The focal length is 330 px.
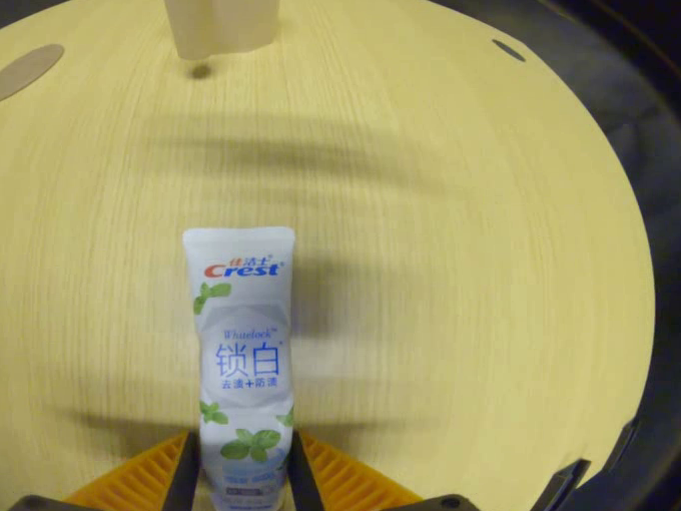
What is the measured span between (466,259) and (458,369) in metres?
0.07

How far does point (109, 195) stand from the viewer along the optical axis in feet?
0.43

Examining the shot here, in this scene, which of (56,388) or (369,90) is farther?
(369,90)

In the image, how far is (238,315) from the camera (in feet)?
0.36

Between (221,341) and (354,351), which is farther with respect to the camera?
(354,351)

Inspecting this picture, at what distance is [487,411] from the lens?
0.505 feet

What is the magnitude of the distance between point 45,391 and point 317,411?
13.7cm

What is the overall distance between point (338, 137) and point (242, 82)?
0.246ft

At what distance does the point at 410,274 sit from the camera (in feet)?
0.52

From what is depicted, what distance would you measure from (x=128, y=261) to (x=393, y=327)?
0.426ft

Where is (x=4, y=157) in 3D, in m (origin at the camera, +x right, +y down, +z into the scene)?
(-0.208, -0.091, 0.116)

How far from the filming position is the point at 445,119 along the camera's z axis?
0.677 ft

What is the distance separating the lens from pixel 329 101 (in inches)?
7.18

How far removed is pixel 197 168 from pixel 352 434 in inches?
6.53

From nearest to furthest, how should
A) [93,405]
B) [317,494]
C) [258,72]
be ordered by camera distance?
[317,494] → [93,405] → [258,72]

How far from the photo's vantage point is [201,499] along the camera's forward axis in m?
0.10

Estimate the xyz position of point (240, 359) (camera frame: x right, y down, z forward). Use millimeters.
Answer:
(-35, 42, 105)

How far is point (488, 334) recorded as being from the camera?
0.17 meters

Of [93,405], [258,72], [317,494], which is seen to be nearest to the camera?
[317,494]

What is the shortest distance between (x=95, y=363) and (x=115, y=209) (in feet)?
0.28

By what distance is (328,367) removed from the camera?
135 mm

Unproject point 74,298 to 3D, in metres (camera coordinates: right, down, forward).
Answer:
(-0.122, 0.019, 0.111)

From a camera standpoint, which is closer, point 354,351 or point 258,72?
point 354,351
